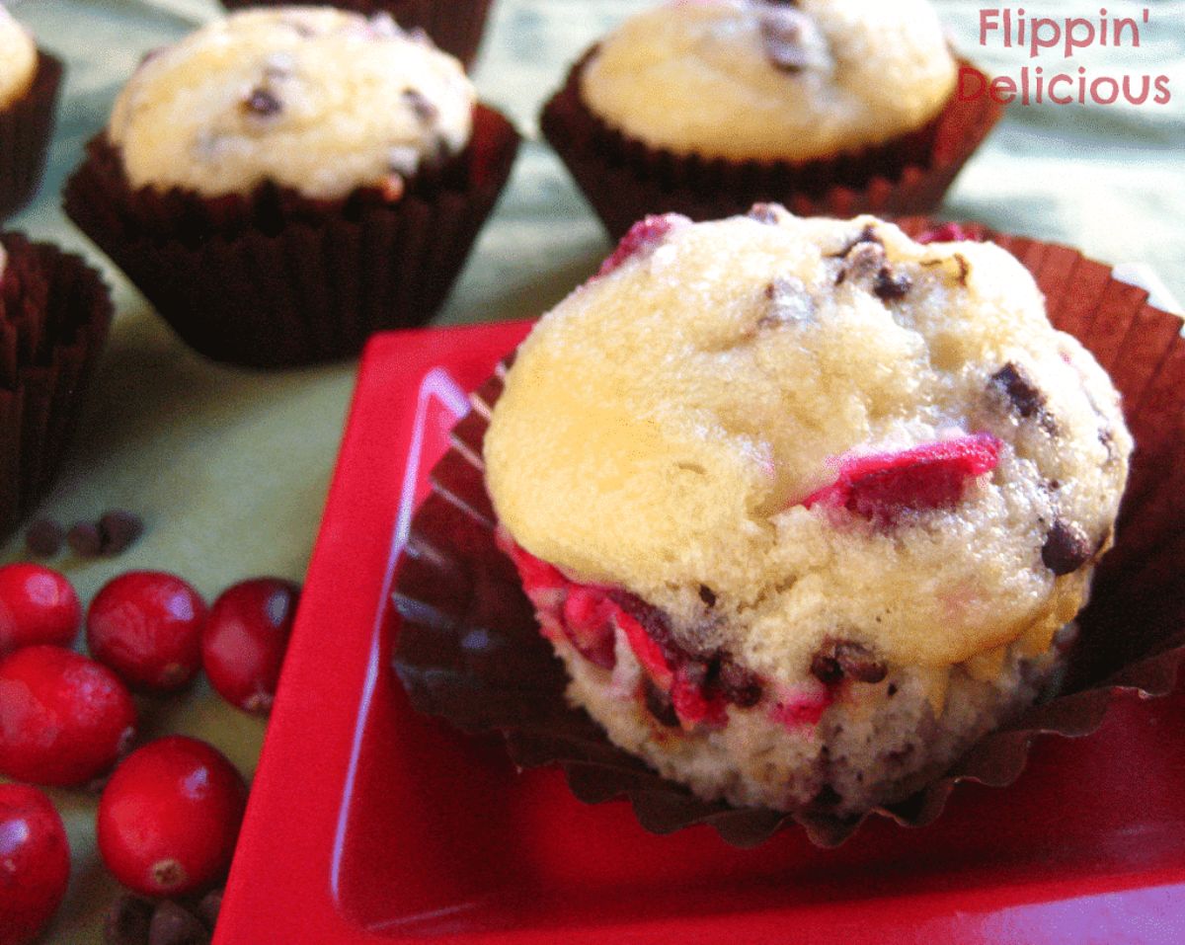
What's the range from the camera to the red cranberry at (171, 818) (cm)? It's about 17.6cm away.
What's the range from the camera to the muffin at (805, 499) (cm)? It's about 16.3cm away.
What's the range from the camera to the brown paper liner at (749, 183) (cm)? It's about 25.4cm away.
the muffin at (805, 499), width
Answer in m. About 0.064m across.
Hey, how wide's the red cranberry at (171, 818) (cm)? roughly 1.8cm
